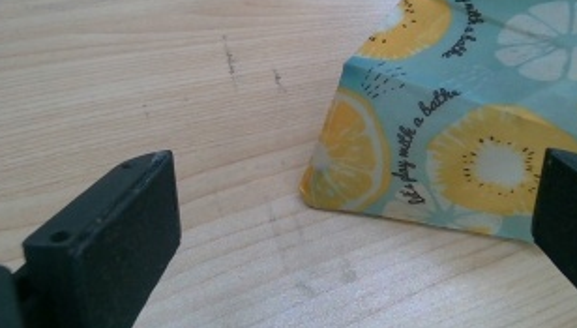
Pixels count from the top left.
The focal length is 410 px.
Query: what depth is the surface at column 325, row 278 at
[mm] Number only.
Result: 145
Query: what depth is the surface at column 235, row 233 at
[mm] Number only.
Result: 154
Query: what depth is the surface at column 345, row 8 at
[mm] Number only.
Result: 227
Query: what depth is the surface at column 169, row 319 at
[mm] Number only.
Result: 138
